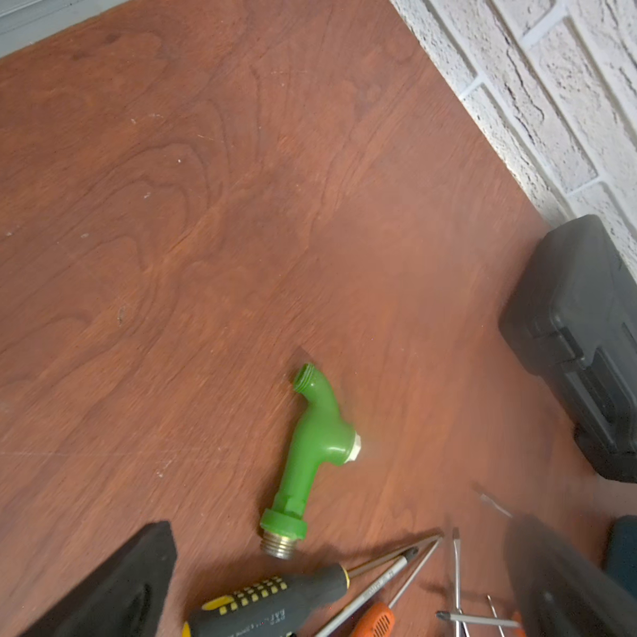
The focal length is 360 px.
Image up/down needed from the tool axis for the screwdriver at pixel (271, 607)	down
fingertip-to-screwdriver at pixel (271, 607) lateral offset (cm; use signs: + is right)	-3.9
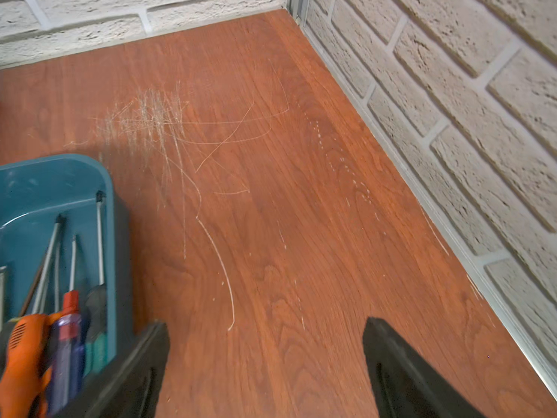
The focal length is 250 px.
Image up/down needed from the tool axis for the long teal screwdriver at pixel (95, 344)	down
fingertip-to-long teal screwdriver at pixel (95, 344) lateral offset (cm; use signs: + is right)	-14.2
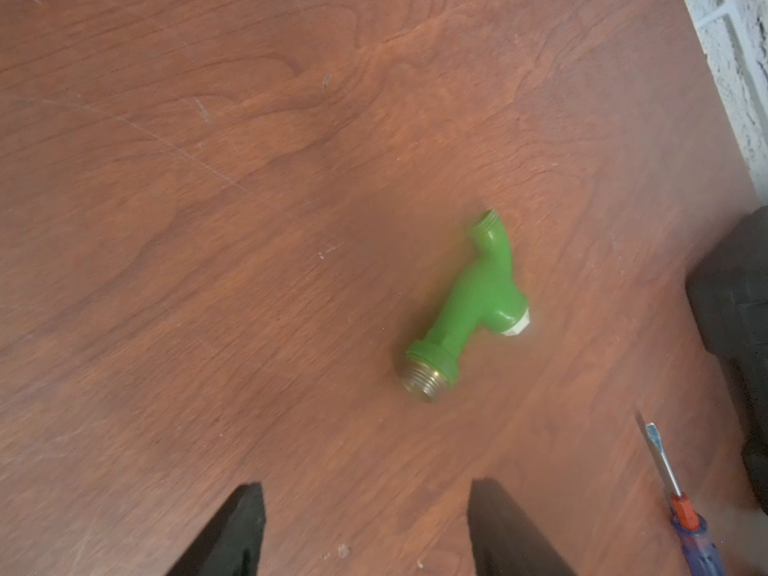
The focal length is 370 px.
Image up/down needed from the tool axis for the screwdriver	down
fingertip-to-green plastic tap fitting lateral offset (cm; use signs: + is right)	6.1
